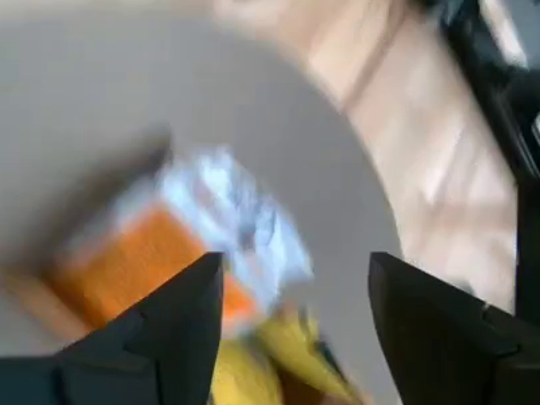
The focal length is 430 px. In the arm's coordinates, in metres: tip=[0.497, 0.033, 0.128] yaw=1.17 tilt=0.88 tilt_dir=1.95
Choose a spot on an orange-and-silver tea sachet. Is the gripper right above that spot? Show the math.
Orange-and-silver tea sachet: pixel (149, 251)
Going straight down, the gripper lands at: (108, 284)
Gap right in the picture ≈ -0.012 m (measured parallel to the ground, though from here the point appears right of the landing spot)
Gap up in the picture ≈ 0.009 m
Picture right, in the arm's axes = (cos(yaw), sin(yaw)) = (cos(1.17), sin(1.17)) = (0.390, 0.921)
Picture up, in the arm's axes = (-sin(yaw), cos(yaw)) = (-0.921, 0.390)
Move = gap right · picture right + gap up · picture up = -0.012 · (0.390, 0.921) + 0.009 · (-0.921, 0.390) = (-0.013, -0.008) m
New position = tip + move = (0.497, 0.033) + (-0.013, -0.008) = (0.484, 0.025) m
Distance to move = √((-0.013)² + (-0.008)²) = 0.015 m
Lined up (within 0.02 m)? 0.015 < 0.02, so yes
